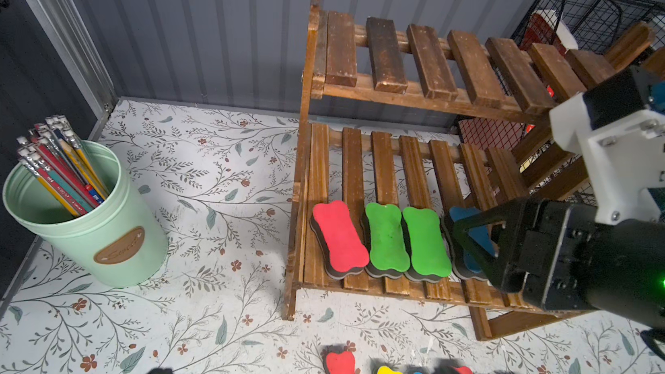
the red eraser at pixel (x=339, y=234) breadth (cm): 3.8
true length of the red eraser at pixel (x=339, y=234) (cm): 7.0
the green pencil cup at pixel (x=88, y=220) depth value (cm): 26.1
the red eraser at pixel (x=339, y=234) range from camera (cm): 25.7
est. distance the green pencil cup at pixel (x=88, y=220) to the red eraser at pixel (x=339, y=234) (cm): 24.2
